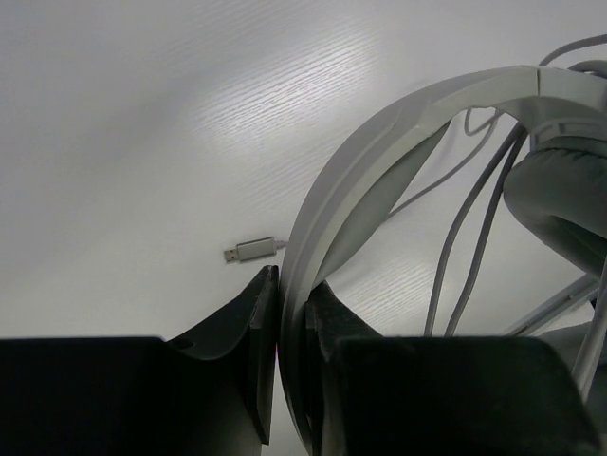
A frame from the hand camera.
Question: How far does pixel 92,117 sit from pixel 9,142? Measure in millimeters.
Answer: 69 mm

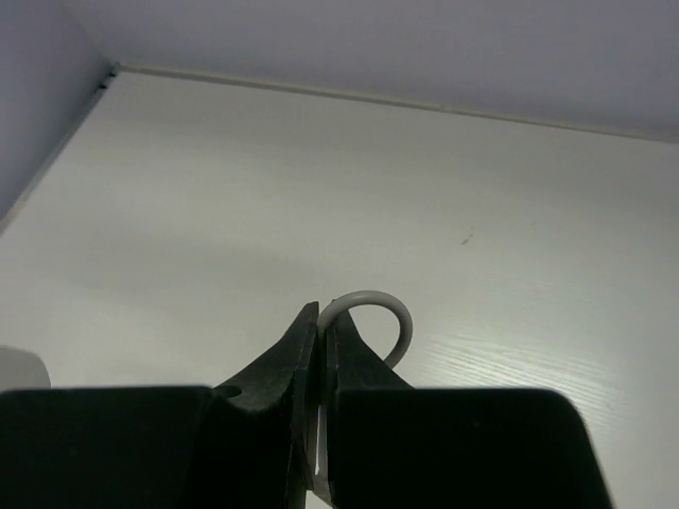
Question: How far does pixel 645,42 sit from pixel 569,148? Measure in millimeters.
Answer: 129 mm

